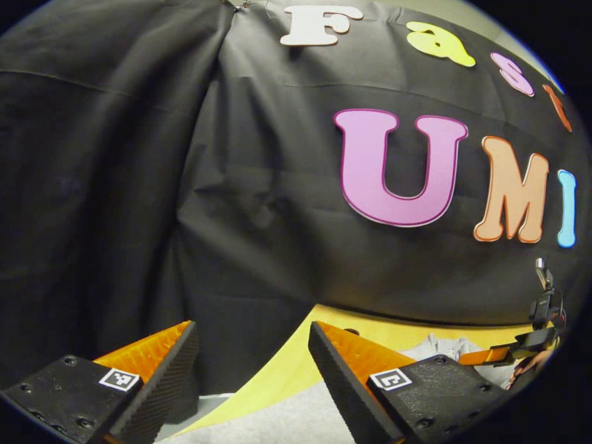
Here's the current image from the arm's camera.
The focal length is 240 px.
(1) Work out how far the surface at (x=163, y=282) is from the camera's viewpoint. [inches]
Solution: 22.9 in
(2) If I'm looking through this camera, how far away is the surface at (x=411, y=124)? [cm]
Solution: 51.7 cm
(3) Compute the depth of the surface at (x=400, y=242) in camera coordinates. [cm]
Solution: 58.8 cm
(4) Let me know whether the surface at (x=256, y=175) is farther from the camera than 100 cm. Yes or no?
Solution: no
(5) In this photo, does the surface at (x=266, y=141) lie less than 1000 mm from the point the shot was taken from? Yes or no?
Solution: yes
